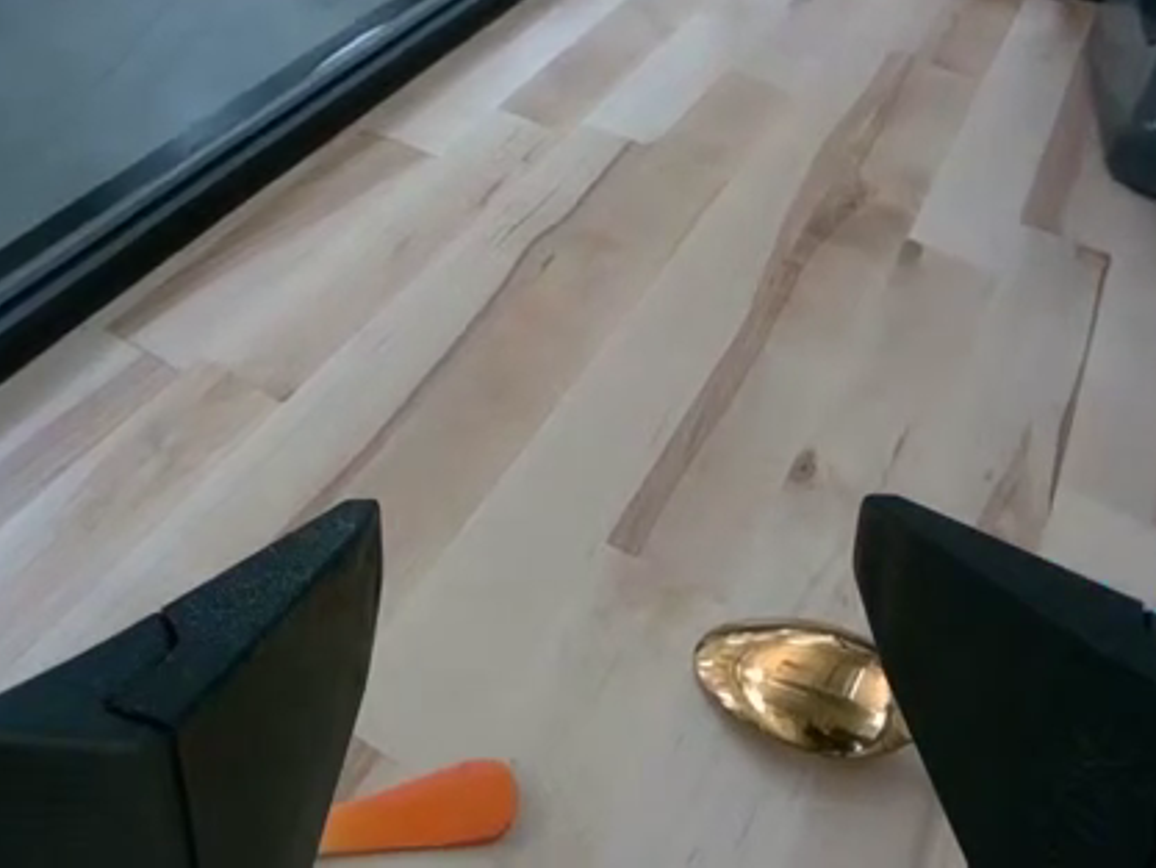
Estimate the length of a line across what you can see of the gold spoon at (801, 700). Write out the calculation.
Physical size ≈ 3.8 cm
Edges: (788, 740), (825, 627)
Size in the image = √((825 − 788)² + (740 − 627)²) = 119 px
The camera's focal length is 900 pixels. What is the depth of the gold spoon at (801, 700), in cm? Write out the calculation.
Distance = focal length × physical size / size in the image = 900 × 3.8 / 119 = 28.7 cm
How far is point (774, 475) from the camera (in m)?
0.33
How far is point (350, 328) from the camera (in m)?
0.37
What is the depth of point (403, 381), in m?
0.35
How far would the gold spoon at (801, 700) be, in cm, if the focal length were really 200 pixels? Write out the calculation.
Distance = focal length × physical size / size in the image = 200 × 3.8 / 119 = 6.4 cm
